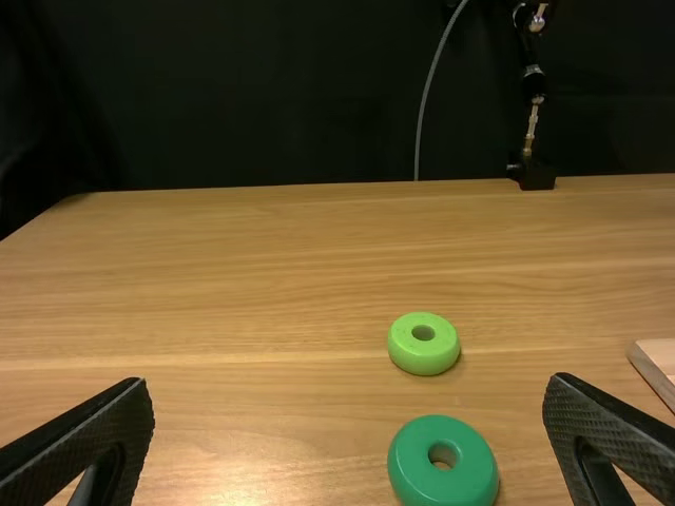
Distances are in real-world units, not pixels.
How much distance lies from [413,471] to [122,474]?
17.3 cm

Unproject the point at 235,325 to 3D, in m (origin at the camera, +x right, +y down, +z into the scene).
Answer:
(-0.088, 0.062, 0.344)

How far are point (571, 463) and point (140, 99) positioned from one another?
751 mm

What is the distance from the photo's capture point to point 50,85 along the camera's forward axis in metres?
0.624

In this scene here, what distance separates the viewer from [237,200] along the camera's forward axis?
1.867 ft

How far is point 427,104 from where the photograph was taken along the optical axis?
2.184 feet

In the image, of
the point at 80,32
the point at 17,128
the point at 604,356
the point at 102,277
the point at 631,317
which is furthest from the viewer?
the point at 80,32

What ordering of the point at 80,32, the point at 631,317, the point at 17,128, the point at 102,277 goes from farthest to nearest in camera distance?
the point at 80,32 → the point at 17,128 → the point at 102,277 → the point at 631,317

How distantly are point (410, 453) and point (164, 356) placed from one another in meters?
0.200

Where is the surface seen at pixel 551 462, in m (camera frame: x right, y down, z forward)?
(0.119, 0.120, 0.231)

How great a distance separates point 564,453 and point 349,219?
0.442m

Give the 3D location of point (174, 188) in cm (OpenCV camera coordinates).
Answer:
(-30.0, -11.3, 74.1)

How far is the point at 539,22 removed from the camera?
465 mm

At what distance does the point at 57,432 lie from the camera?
64 millimetres

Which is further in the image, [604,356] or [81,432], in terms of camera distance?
[604,356]

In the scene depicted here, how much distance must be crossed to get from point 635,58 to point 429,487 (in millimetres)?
727

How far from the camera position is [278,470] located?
0.232 m

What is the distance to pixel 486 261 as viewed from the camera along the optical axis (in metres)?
0.416

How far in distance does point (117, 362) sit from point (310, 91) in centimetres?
50.3

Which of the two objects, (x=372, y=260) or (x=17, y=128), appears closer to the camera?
(x=372, y=260)

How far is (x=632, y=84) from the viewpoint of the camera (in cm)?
65.1

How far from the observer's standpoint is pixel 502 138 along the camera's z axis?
687 millimetres

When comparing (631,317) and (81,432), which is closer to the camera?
(81,432)
